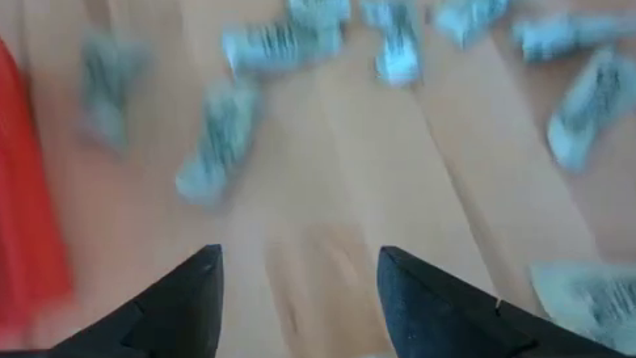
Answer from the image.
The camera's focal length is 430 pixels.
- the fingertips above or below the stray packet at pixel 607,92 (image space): Below.
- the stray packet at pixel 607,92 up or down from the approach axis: Up.
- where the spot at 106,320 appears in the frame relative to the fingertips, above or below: Below.
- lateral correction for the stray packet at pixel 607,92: Right 14 centimetres.
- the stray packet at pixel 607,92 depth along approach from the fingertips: 9 centimetres.
